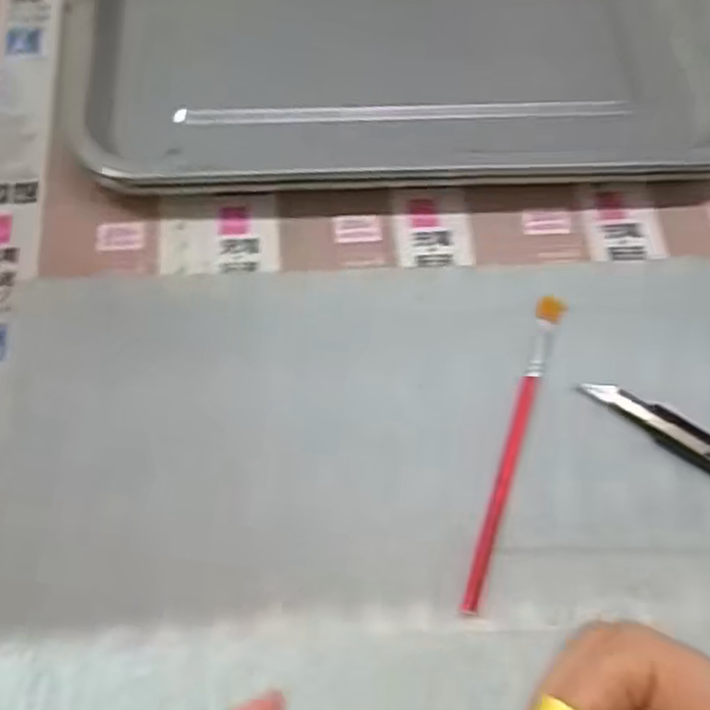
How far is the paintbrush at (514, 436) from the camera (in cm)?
32.3
